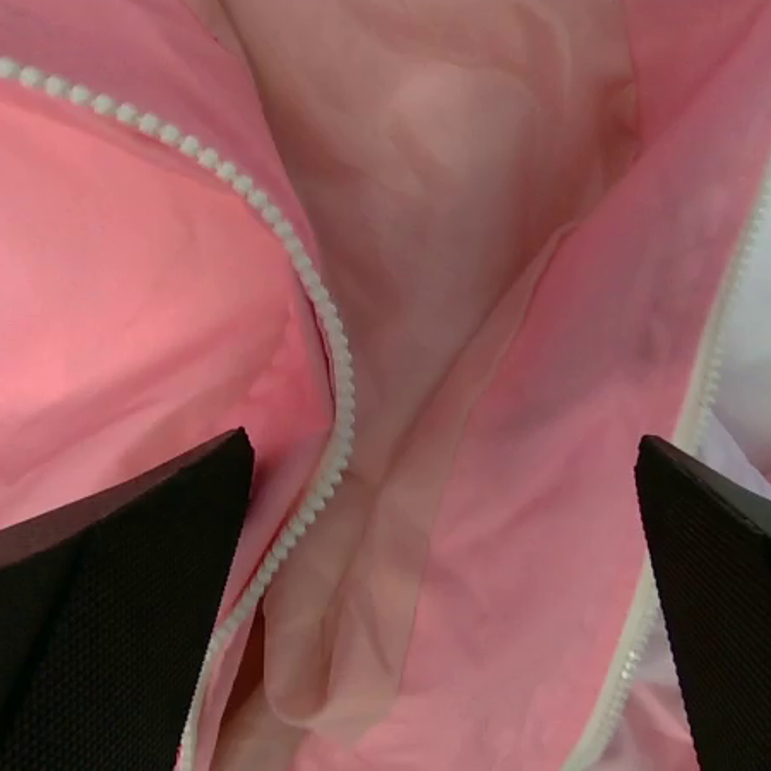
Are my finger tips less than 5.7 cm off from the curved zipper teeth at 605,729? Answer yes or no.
No
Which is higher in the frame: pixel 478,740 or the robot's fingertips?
The robot's fingertips
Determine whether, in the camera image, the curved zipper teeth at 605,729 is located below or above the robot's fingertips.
Below
